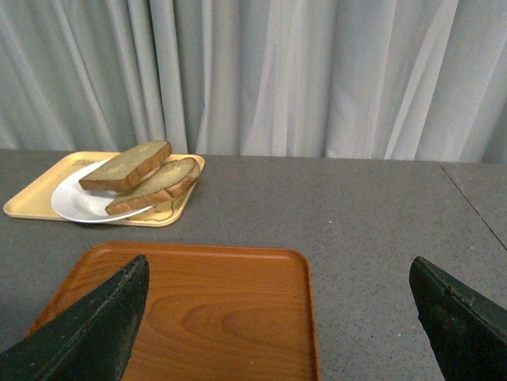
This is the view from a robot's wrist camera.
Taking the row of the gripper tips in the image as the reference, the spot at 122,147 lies above it.
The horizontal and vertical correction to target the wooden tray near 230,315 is 3.5 centimetres left and 22.8 centimetres down.
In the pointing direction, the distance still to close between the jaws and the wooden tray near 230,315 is 16.4 centimetres.
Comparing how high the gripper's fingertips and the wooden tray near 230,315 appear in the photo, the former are higher.
